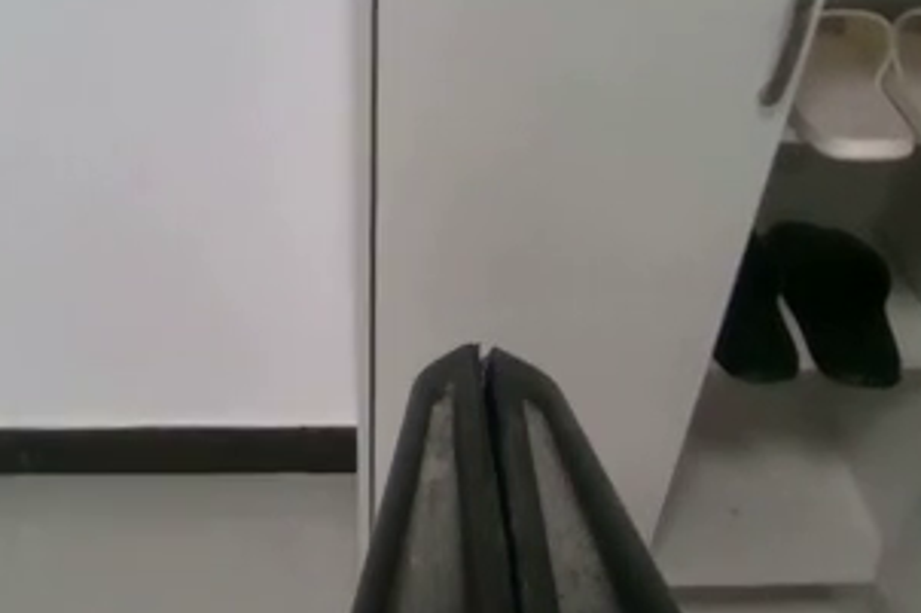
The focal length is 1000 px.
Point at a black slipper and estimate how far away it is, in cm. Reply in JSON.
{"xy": [837, 279], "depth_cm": 97.7}
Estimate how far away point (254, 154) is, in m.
0.995
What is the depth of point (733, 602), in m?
1.169
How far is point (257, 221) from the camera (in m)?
1.050
